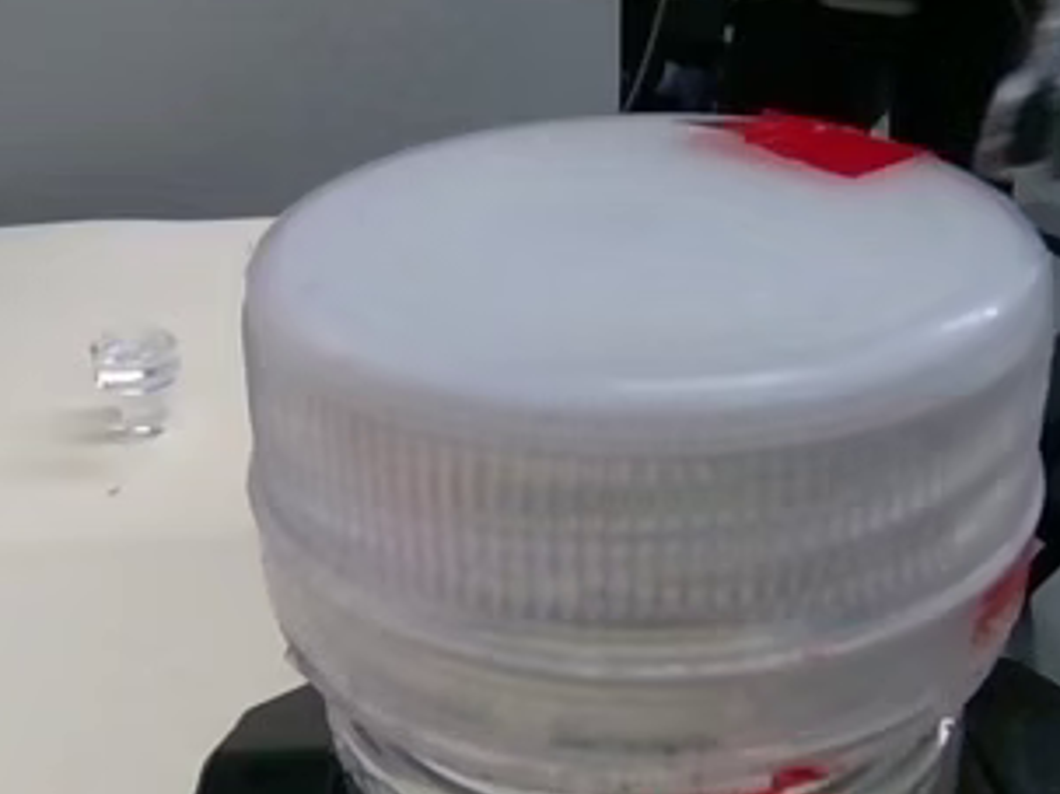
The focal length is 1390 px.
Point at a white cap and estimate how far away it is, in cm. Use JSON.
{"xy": [645, 414], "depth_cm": 5.2}
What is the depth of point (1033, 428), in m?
0.061
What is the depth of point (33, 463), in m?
0.447
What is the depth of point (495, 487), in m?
0.054
